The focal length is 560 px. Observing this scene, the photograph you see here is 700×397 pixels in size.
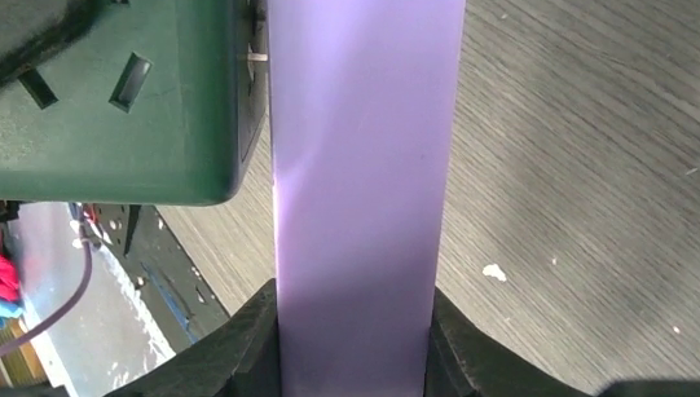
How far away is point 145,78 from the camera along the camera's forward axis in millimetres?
79

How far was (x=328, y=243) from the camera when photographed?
0.344 feet

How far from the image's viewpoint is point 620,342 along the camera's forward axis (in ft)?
0.615

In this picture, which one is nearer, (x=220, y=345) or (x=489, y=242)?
(x=220, y=345)

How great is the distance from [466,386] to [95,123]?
0.064 metres

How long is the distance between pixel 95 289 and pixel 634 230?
56.0 centimetres

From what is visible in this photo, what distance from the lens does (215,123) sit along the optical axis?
0.081m

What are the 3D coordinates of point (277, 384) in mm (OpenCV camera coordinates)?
(-14, 37, 109)

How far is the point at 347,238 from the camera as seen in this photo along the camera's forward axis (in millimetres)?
104

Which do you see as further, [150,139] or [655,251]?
[655,251]

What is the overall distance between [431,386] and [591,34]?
0.126 m

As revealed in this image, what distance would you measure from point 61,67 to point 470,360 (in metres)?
0.074

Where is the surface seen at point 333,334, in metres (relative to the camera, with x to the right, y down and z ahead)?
(-0.003, 0.027, 0.112)

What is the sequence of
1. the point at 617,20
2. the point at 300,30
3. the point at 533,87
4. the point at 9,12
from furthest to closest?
the point at 533,87, the point at 617,20, the point at 300,30, the point at 9,12

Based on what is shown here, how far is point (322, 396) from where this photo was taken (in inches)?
4.59

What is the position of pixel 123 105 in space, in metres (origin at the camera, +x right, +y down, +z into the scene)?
(-0.032, -0.013, 0.080)

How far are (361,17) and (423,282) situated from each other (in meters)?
0.050

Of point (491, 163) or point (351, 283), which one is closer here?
point (351, 283)

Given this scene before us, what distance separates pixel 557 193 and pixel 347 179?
0.391ft

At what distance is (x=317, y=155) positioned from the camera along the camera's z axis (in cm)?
9.9

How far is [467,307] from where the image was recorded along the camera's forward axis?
23.5cm

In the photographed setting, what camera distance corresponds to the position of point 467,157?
219 millimetres

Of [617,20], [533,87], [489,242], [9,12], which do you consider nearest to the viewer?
[9,12]
